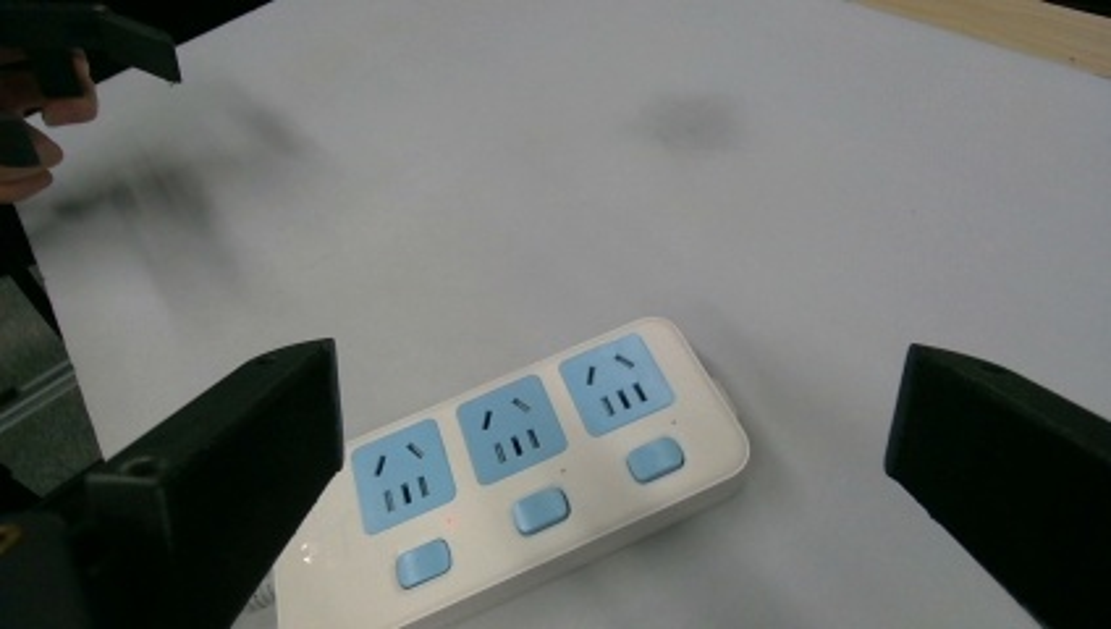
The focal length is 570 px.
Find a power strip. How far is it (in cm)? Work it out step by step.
Position in the image: (530, 475)
Endpoints: (278, 584), (721, 394)
Size in pixels = √((721 - 278)² + (584 - 394)²) = 482 px
True size ≈ 16.5 cm
Depth = focal length · true size / size in pixels = 570 · 16.5 / 482 = 19.5 cm
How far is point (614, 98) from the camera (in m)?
0.36
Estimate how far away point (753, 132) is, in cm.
31.9
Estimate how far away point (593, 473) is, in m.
0.19
